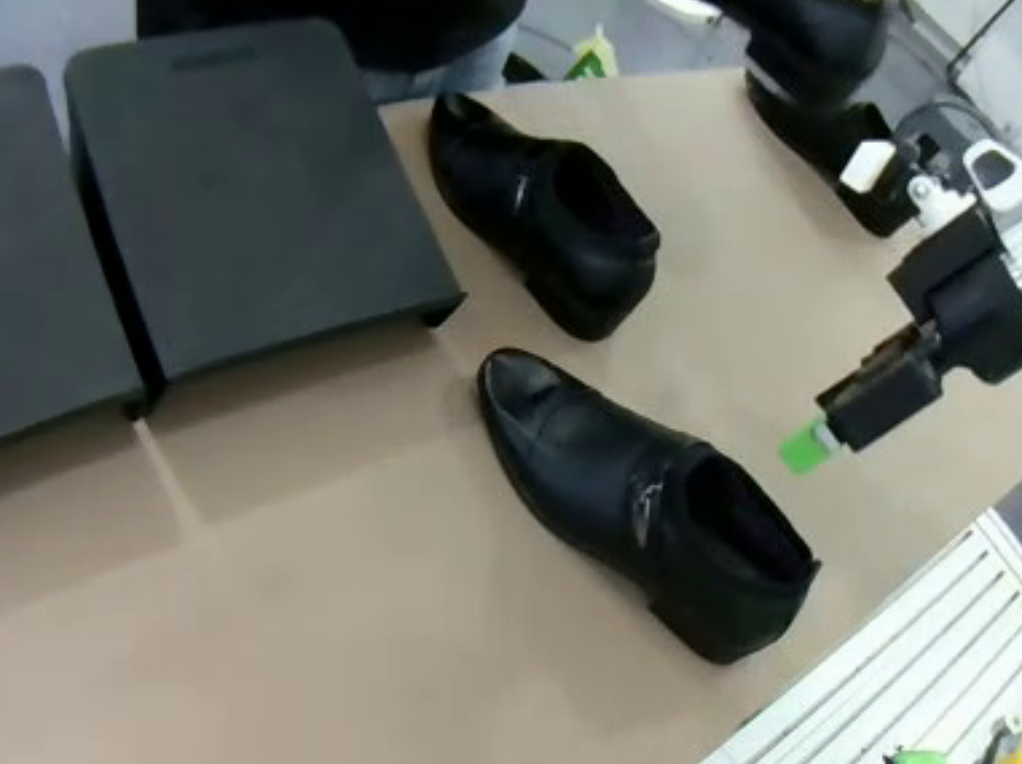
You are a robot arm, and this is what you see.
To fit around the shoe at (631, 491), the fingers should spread 102 millimeters.
